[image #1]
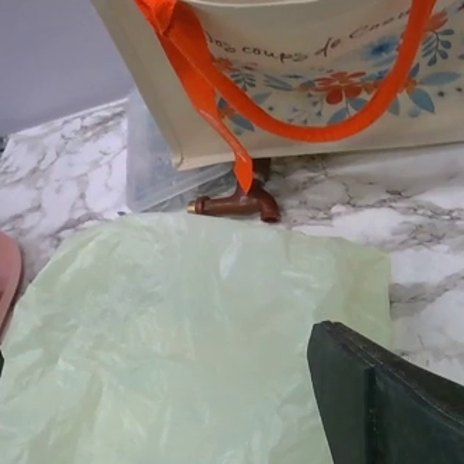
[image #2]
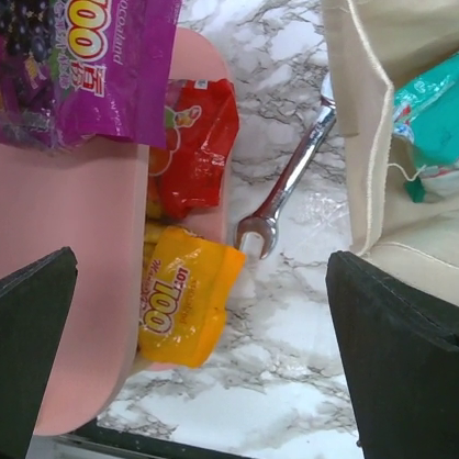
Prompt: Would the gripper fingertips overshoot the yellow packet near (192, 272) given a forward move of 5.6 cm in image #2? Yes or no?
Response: no

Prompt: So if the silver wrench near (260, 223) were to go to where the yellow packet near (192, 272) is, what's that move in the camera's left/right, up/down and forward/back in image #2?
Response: 7.0 cm left / 4.5 cm down / 5.7 cm back

